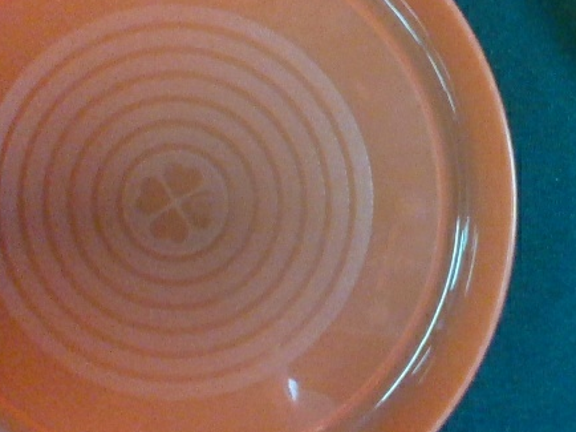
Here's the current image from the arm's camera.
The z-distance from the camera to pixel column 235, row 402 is 23.3 centimetres.
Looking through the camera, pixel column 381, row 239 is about 22.8 centimetres away.
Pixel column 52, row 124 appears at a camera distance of 23.0 centimetres.
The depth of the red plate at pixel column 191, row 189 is 23.0 centimetres.
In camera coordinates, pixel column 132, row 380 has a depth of 23.5 centimetres.
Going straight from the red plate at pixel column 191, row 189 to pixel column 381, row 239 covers 5.6 centimetres.
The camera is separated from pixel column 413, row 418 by 22.8 centimetres.
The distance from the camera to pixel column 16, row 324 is 23.5 centimetres.
